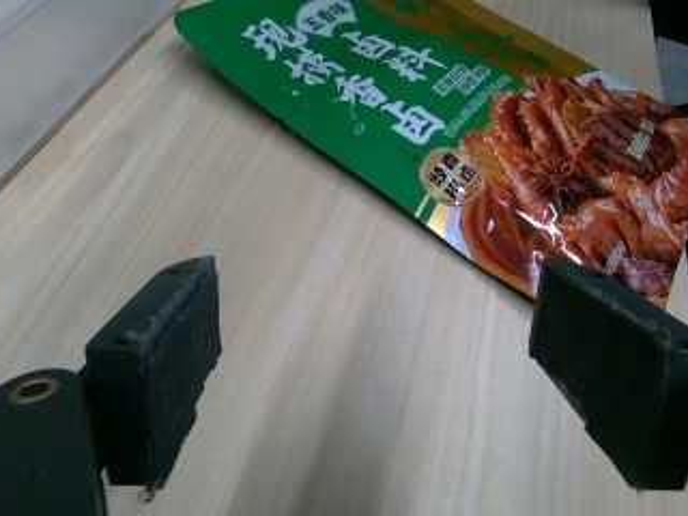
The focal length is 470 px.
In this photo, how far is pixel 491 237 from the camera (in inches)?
6.98

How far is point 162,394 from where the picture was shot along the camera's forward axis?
0.069 metres

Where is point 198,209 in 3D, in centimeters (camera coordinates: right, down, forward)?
(-5.4, -1.8, 17.1)

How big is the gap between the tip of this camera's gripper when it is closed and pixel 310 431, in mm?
54

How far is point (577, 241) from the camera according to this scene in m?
0.179

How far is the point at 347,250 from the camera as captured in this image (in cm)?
17.4

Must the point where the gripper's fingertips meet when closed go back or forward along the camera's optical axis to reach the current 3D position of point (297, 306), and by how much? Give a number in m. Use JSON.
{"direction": "forward", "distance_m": 0.045}

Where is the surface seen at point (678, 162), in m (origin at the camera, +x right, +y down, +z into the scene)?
(0.156, -0.045, 0.220)

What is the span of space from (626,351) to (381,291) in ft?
0.320

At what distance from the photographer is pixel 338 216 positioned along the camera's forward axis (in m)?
0.181

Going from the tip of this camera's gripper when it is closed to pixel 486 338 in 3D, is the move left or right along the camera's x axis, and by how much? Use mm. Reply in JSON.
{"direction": "right", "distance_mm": 43}

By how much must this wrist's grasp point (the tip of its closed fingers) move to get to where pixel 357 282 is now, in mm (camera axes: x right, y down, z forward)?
(-3, 1, 54)

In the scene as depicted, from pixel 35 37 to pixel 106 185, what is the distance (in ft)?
0.171

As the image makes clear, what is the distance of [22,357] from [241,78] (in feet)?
0.432

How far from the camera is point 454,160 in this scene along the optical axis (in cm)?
18.8

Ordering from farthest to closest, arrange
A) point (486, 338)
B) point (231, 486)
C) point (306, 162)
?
point (306, 162) > point (486, 338) > point (231, 486)

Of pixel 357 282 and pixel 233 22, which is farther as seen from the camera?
pixel 233 22

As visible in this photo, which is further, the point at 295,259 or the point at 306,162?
the point at 306,162

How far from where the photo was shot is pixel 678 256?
18.9 cm

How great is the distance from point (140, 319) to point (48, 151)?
5.44 inches

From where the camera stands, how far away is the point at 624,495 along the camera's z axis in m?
0.146

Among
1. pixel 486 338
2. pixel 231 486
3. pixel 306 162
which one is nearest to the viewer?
pixel 231 486

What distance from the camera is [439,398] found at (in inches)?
5.95

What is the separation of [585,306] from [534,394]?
0.084 m

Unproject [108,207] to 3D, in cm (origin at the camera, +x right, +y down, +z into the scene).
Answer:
(-8.4, -1.8, 16.5)

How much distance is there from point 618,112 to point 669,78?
5.156 ft
